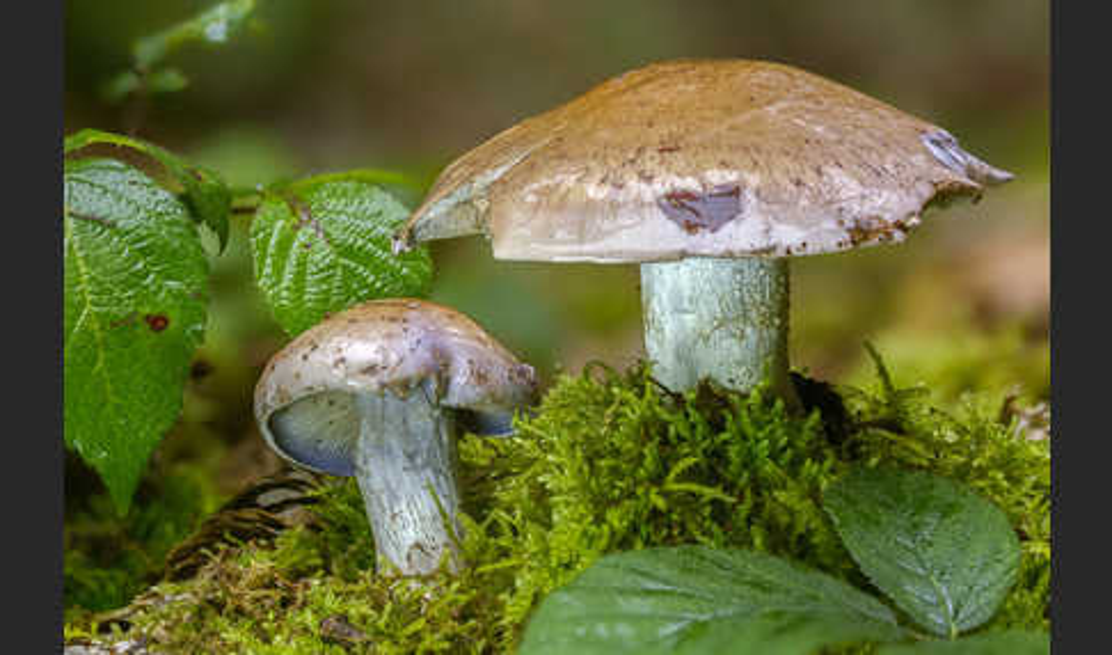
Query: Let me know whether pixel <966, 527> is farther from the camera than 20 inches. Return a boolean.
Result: false
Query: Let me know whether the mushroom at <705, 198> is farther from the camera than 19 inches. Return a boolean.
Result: false
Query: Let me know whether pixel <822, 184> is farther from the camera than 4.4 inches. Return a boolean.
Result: true
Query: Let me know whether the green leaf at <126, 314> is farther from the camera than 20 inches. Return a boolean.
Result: false
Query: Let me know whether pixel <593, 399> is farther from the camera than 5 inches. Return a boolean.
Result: true
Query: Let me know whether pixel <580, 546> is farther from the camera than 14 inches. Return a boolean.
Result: false
